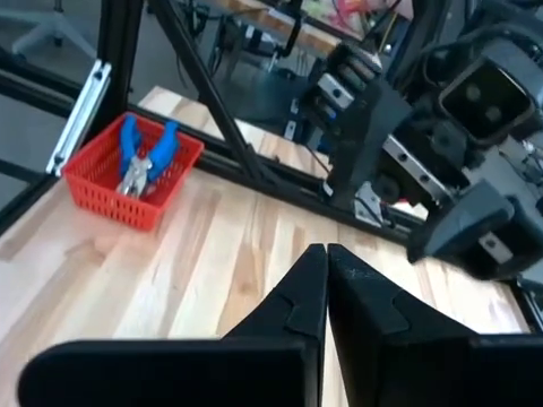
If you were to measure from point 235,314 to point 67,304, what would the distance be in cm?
16.2

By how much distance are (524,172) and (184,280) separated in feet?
14.323

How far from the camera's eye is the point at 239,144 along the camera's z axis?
532 millimetres

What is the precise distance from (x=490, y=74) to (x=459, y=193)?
0.073m

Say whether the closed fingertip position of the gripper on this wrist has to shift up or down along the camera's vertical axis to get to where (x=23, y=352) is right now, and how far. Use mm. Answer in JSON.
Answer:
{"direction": "down", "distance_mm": 104}

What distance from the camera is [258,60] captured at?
2837 mm

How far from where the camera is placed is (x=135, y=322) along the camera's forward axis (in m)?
0.364

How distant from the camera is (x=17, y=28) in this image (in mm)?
2225

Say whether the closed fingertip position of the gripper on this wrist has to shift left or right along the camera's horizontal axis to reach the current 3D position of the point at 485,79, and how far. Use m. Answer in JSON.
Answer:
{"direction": "right", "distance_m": 0.110}

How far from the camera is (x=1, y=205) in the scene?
405 mm

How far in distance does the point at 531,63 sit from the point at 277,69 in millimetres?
2664

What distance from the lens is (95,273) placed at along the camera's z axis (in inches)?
15.23

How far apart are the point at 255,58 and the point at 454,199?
2874 millimetres

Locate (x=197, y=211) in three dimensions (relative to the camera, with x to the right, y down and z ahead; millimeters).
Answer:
(-98, 11, 500)

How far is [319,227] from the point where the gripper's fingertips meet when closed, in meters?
0.461

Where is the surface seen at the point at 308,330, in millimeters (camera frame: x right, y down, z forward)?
(6, 21, 60)

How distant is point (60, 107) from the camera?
532 millimetres

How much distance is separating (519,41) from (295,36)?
1.248m

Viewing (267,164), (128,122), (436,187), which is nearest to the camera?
(436,187)

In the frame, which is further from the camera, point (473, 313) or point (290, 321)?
point (473, 313)

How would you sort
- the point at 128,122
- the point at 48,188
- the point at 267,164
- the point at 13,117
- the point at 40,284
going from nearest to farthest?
the point at 40,284, the point at 48,188, the point at 128,122, the point at 267,164, the point at 13,117

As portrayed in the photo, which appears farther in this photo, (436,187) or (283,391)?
(436,187)

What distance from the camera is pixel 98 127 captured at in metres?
0.504

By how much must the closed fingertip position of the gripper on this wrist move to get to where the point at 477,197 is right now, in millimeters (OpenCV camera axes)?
(102, -21, 97)

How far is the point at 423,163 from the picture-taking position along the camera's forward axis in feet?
0.772

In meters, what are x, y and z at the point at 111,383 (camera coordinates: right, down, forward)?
(-0.016, 0.018, 0.038)

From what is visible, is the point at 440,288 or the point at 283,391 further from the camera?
the point at 440,288
